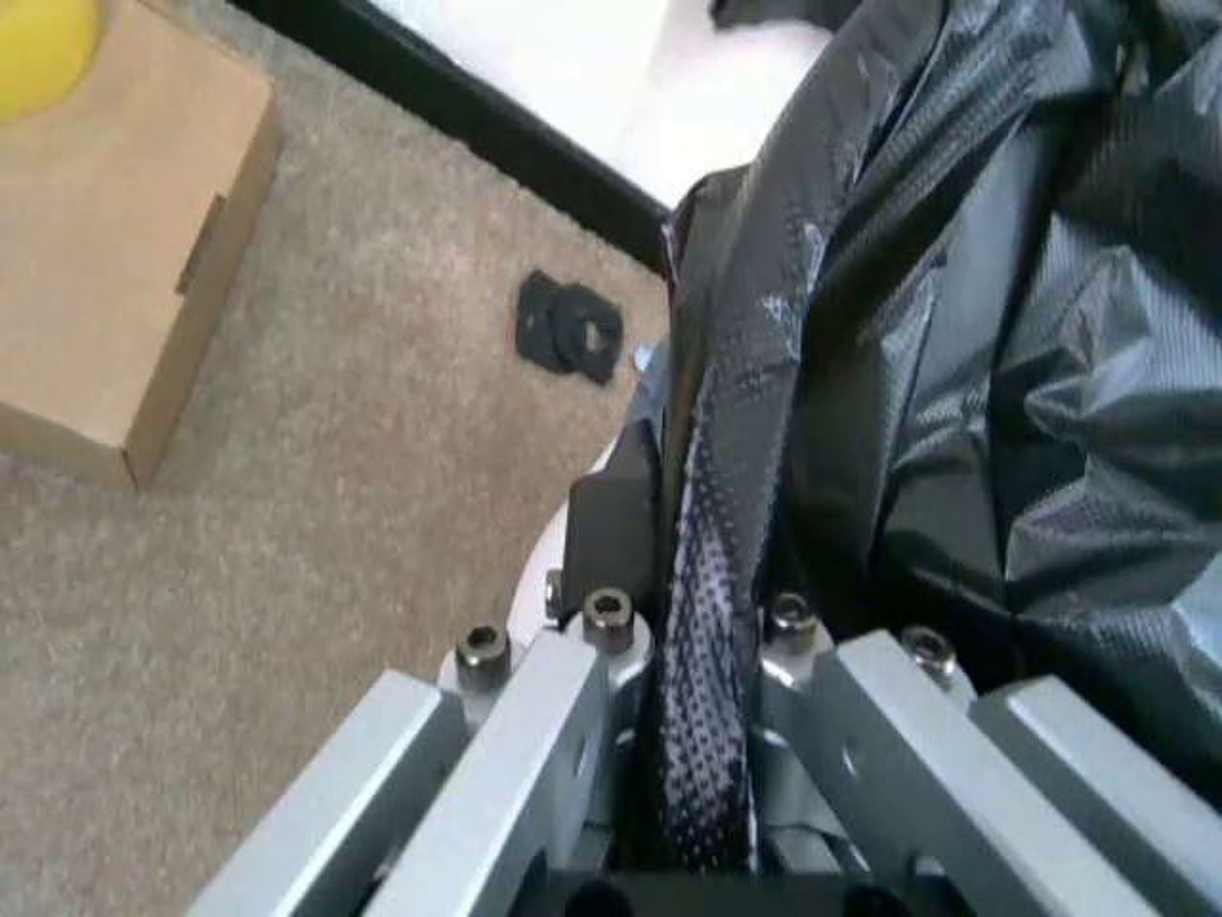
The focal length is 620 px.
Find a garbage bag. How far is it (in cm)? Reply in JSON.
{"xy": [913, 191], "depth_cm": 13.5}
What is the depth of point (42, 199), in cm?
29.2
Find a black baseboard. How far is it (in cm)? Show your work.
Location: (516, 148)
Endpoints: (446, 132), (478, 82)
Apparent size = sqrt((478 - 446)**2 + (132 - 82)**2) = 59 px
True size ~ 4.2 cm
Distance = focal length * true size / apparent size = 620 * 4.2 / 59 = 44.1 cm
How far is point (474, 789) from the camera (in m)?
0.065
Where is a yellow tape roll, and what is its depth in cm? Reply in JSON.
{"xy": [41, 81], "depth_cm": 29.5}
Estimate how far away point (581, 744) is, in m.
0.079
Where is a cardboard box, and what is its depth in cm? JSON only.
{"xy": [134, 186], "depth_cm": 31.3}
